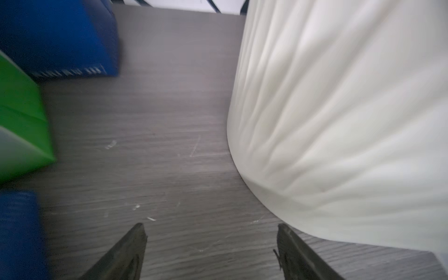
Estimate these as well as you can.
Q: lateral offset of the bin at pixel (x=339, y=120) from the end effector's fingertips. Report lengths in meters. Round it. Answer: 0.05 m right
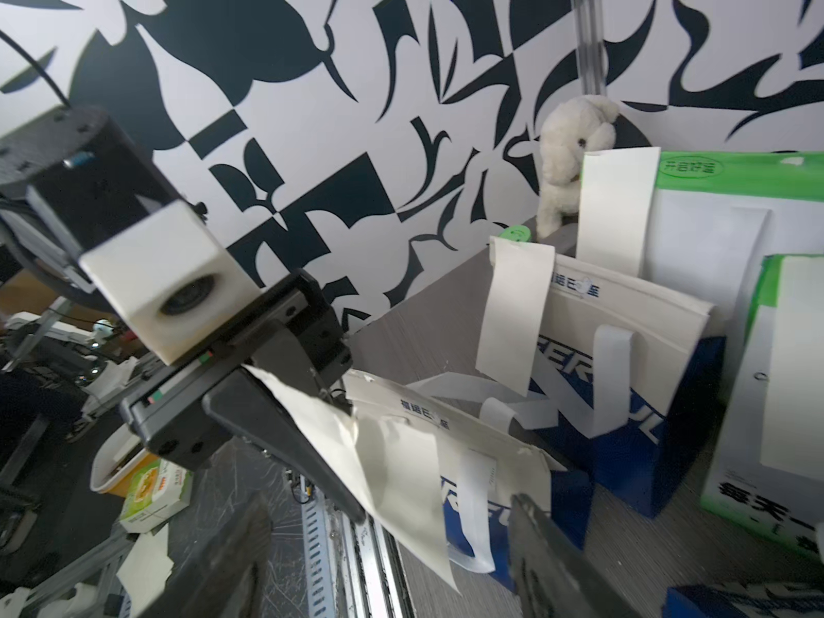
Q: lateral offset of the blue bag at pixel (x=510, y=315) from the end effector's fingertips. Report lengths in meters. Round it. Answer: 0.11 m right
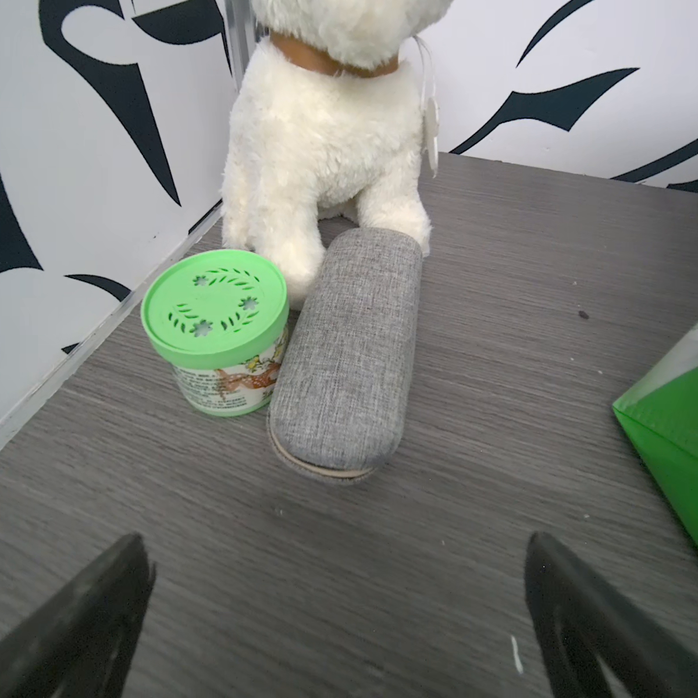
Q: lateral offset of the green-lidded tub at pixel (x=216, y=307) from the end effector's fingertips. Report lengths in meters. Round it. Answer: 0.05 m left
